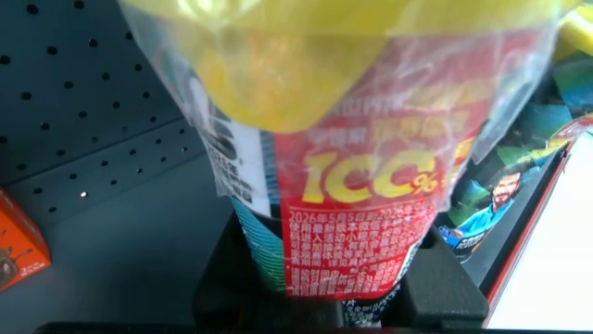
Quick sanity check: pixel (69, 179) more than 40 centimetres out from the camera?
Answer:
No
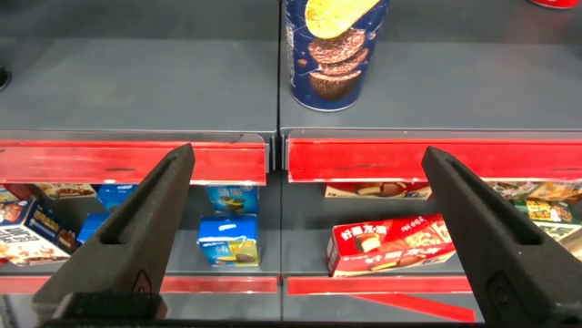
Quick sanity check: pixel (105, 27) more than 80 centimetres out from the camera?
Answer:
No
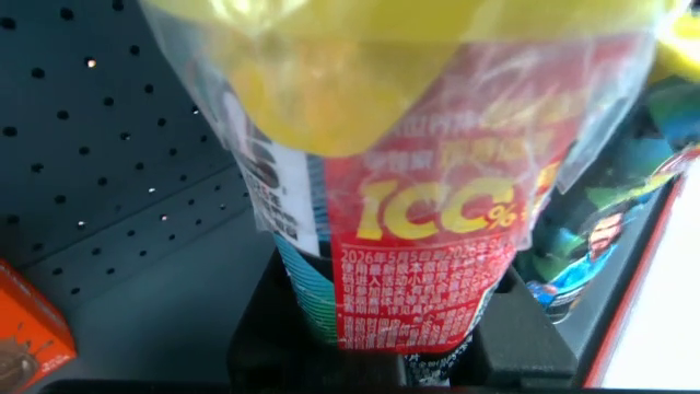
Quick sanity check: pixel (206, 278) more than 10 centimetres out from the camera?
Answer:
Yes
